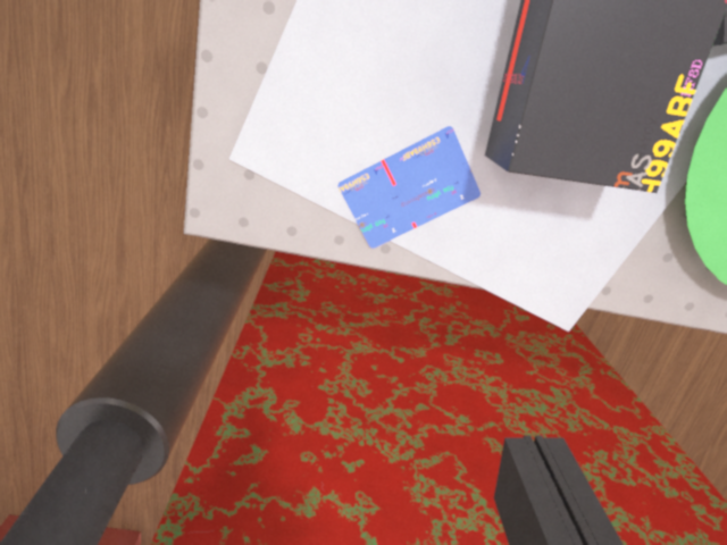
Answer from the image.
(1) If the gripper moves 100 millimeters in the direction it points, is it still short of the box located at (600, 87), or not? Write 1 for yes and 0 for no.
Solution: 1
(2) how far ahead of the gripper tips is the spot at (451, 13) along its axis
Use mm. Digits only.
Solution: 255
(3) What's the left-right and up-down distance between where the gripper is pointing and the box located at (600, 87) (mm)? Digits only. Count right and down as positive.
Solution: +96, -67
(4) Find the left/right offset of the spot at (551, 164) relative to the tips of the gripper. Use mm. Digits only. Use signs: + is right.
Solution: +76
(5) I need to know whether the card located at (410, 187) is less than 400 millimeters from the hand's fingertips. Write 1 for yes and 0 for no.
Solution: 1
(6) What's the planar correction from the current tool axis to the spot at (665, 127) (mm)? Digits only. Positive means right and down.
Solution: +136, -46
